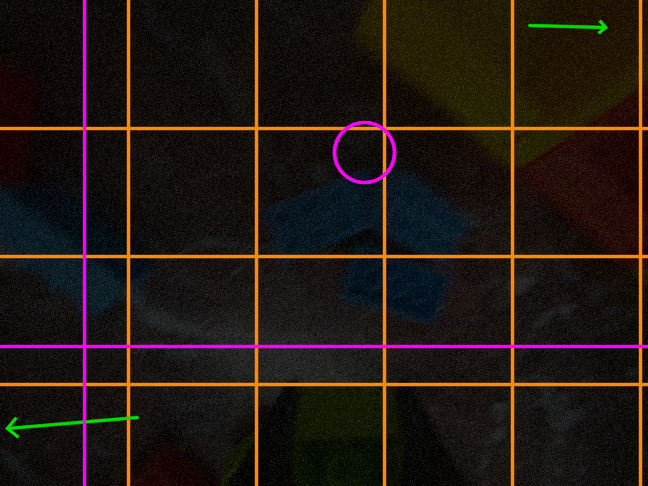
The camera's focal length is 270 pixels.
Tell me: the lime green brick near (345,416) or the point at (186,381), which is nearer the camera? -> lime green brick near (345,416)
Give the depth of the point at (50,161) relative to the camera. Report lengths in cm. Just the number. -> 16.1
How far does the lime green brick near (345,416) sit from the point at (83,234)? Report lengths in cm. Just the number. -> 15.7
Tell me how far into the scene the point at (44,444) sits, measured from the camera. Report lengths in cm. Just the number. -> 18.4
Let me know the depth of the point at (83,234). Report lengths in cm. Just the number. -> 15.2
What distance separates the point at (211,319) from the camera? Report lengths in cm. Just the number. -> 18.2
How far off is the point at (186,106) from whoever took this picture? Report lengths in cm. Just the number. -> 16.2
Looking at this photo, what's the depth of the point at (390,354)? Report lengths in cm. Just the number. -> 19.9
